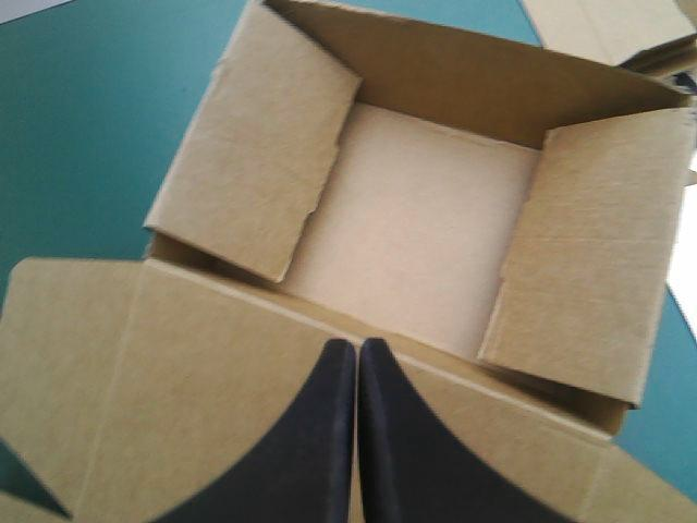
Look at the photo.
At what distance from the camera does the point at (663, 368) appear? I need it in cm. 37.2
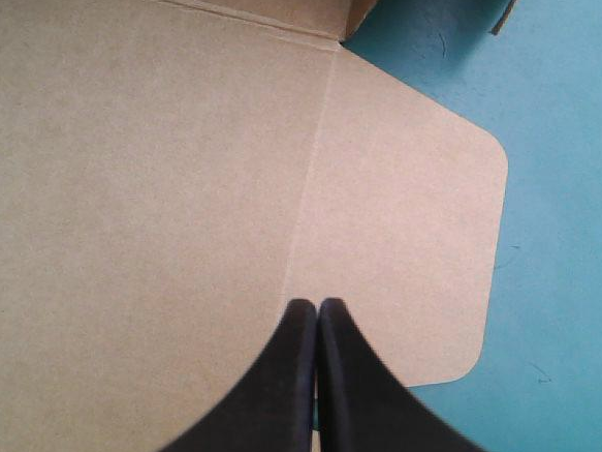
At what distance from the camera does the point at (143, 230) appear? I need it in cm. 24.0
